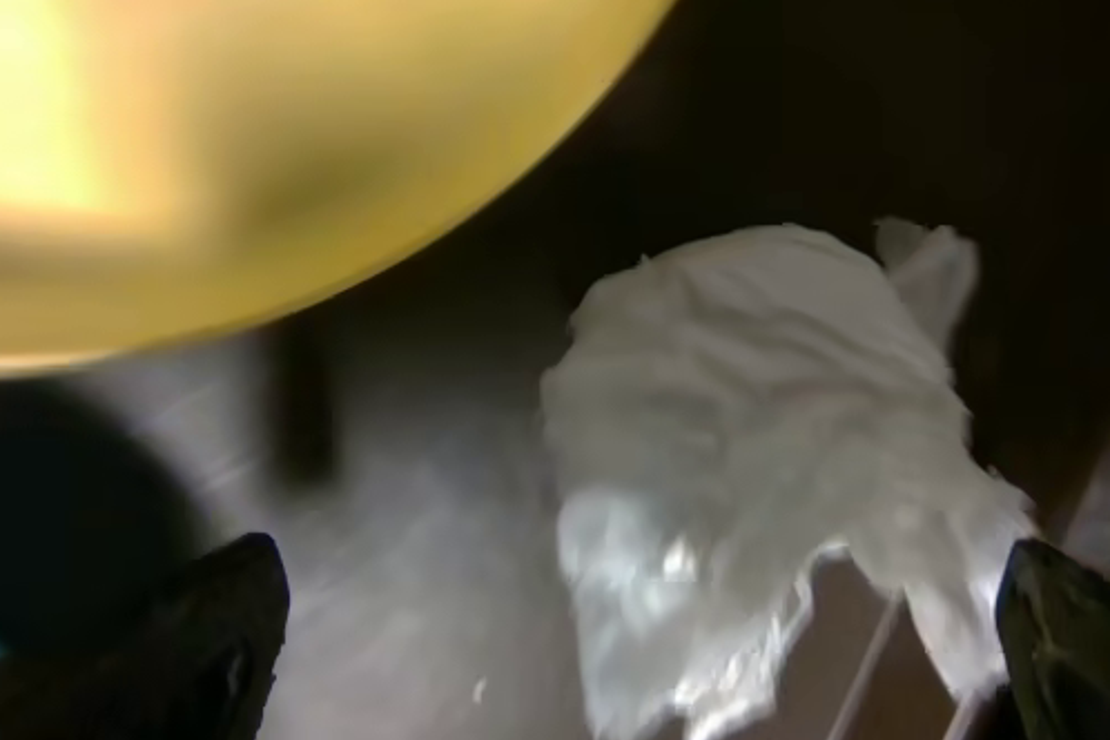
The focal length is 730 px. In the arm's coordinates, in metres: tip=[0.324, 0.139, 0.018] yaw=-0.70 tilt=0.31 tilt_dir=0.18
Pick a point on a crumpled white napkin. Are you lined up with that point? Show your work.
Crumpled white napkin: at (752, 431)
Where the gripper would land: (631, 603)
Gap right in the picture ≈ 0.017 m
Gap up in the picture ≈ 0.022 m
Picture right, in the arm's axes = (cos(yaw), sin(yaw)) = (cos(-0.70), sin(-0.70)) = (0.765, -0.644)
Picture up, in the arm's axes = (-sin(yaw), cos(yaw)) = (0.644, 0.765)
Move = gap right × picture right + gap up × picture up = 0.017 × (0.765, -0.644) + 0.022 × (0.644, 0.765) = (0.027, 0.006) m
Goal = tip + move = (0.324, 0.139) + (0.027, 0.006) = (0.351, 0.145) m
Distance to move = √(0.027² + 0.006²) = 0.028 m
Lined up (within 0.02 m)? 0.028 ≥ 0.02, so no
